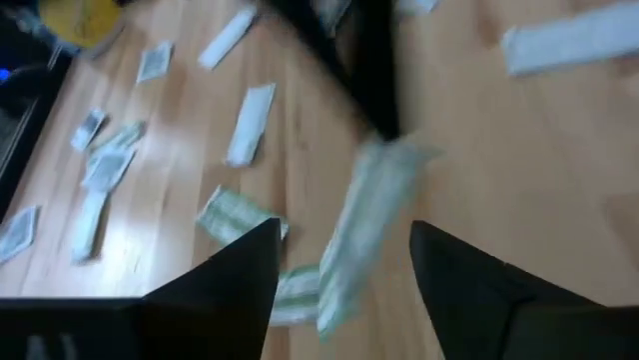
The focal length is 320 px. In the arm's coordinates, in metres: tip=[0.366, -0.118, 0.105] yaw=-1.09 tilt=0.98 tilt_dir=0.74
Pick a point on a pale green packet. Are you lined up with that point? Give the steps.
Pale green packet: at (389, 161)
Spot straight below the gripper: (401, 302)
Offset right in the image ~ 0.007 m (as if seen from straight overhead; perspective puts the point's pixel left of the landing spot)
Offset up in the image ~ 0.092 m
Image right, in the arm's axes = (cos(yaw), sin(yaw)) = (cos(-1.09), sin(-1.09)) = (0.462, -0.887)
Image up, in the arm's axes = (-sin(yaw), cos(yaw)) = (0.887, 0.462)
Move = offset right * image right + offset up * image up = 0.007 * (0.462, -0.887) + 0.092 * (0.887, 0.462) = (0.085, 0.036) m
Target = tip + move = (0.366, -0.118) + (0.085, 0.036) = (0.451, -0.082) m
Distance to move = sqrt(0.085**2 + 0.036**2) = 0.092 m
Lined up (within 0.02 m)? 0.092 >= 0.02, so no
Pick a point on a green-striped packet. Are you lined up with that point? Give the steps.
Green-striped packet: at (230, 216)
Spot straight below the gripper: (401, 302)
Offset right in the image ~ -0.127 m
Offset up in the image ~ 0.077 m
Image right, in the arm's axes = (cos(yaw), sin(yaw)) = (cos(-1.09), sin(-1.09)) = (0.462, -0.887)
Image up, in the arm's axes = (-sin(yaw), cos(yaw)) = (0.887, 0.462)
Move = offset right * image right + offset up * image up = -0.127 * (0.462, -0.887) + 0.077 * (0.887, 0.462) = (0.010, 0.148) m
Target = tip + move = (0.366, -0.118) + (0.010, 0.148) = (0.376, 0.030) m
Distance to move = sqrt(0.010**2 + 0.148**2) = 0.148 m
Lined up (within 0.02 m)? 0.148 >= 0.02, so no
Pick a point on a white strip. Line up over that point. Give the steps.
White strip: at (593, 36)
Spot straight below the gripper: (401, 302)
Offset right in the image ~ 0.147 m
Offset up in the image ~ 0.146 m
Image right, in the arm's axes = (cos(yaw), sin(yaw)) = (cos(-1.09), sin(-1.09)) = (0.462, -0.887)
Image up, in the arm's axes = (-sin(yaw), cos(yaw)) = (0.887, 0.462)
Move = offset right * image right + offset up * image up = 0.147 * (0.462, -0.887) + 0.146 * (0.887, 0.462) = (0.197, -0.063) m
Target = tip + move = (0.366, -0.118) + (0.197, -0.063) = (0.563, -0.181) m
Distance to move = sqrt(0.197**2 + (-0.063)**2) = 0.207 m
Lined up to begin with (within 0.02 m)? 0.207 >= 0.02, so no
